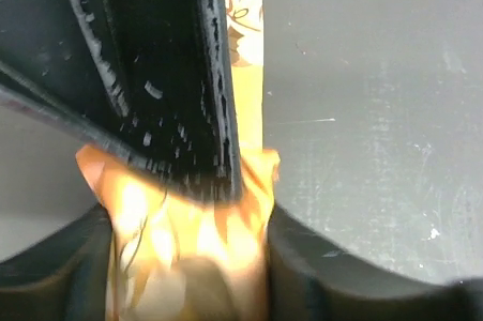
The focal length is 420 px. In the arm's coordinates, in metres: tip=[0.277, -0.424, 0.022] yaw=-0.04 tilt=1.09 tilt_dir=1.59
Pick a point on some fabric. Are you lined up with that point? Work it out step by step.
Fabric: at (187, 284)
Spot straight below the gripper: (188, 194)
Gap right in the picture: about 0.005 m
Gap up in the picture: about -0.026 m
Picture right, in the arm's axes = (cos(yaw), sin(yaw)) = (cos(-0.04), sin(-0.04)) = (0.999, -0.040)
Picture up, in the arm's axes = (-sin(yaw), cos(yaw)) = (0.040, 0.999)
Move = gap right * picture right + gap up * picture up = 0.005 * (0.999, -0.040) + (-0.026) * (0.040, 0.999) = (0.004, -0.026) m
Goal = tip + move = (0.277, -0.424) + (0.004, -0.026) = (0.281, -0.450) m
Distance to move = sqrt(0.004^2 + (-0.026)^2) = 0.026 m
Lined up (within 0.02 m)? 0.026 >= 0.02, so no
